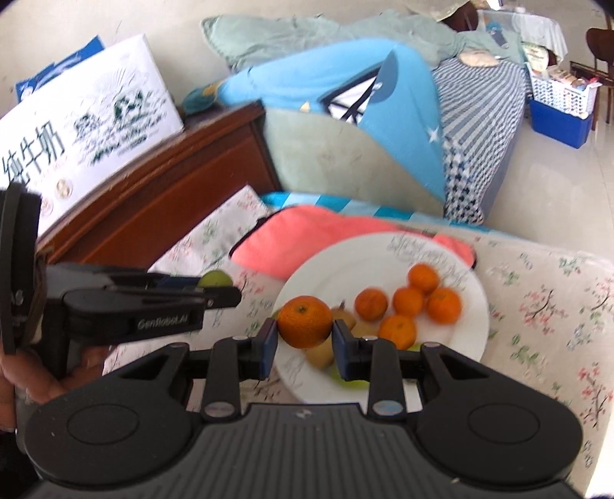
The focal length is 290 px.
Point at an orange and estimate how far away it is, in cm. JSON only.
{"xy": [306, 319], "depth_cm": 13.6}
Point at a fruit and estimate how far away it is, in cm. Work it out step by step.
Position in the image: (369, 304)
Edges: (362, 318), (380, 289)
Size in pixels = √((380 − 362)² + (318 − 289)²) = 34 px
Physical size ≈ 3.0 cm
Distance from the camera = focal length × physical size / size in pixels = 290 × 3.0 / 34 = 25.6 cm
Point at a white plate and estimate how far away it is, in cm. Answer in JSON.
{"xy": [378, 260], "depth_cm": 30.1}
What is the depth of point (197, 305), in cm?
15.9
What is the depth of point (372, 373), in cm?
7.3
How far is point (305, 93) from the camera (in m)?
0.370
